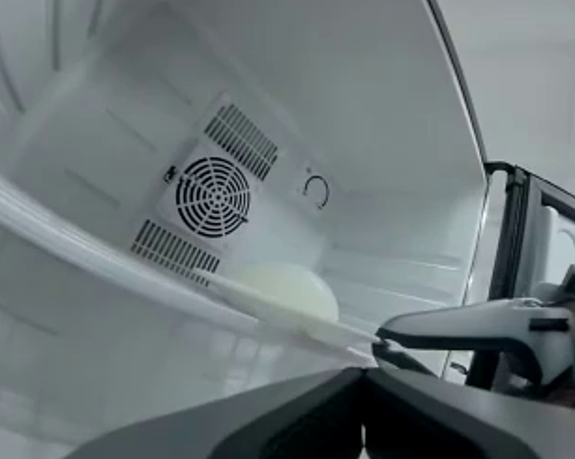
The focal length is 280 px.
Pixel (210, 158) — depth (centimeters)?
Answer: The camera is 29 centimetres from pixel (210, 158).
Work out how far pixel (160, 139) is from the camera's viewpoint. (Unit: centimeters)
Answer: 26 centimetres or so.
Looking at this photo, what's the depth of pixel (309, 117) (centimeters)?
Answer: 32 centimetres.
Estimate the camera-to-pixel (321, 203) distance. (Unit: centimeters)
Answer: 39 centimetres from the camera.
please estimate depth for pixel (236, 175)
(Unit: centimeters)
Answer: Pixel (236, 175) sits about 31 centimetres away.
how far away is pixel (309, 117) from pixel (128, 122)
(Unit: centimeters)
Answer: About 19 centimetres, straight-line.
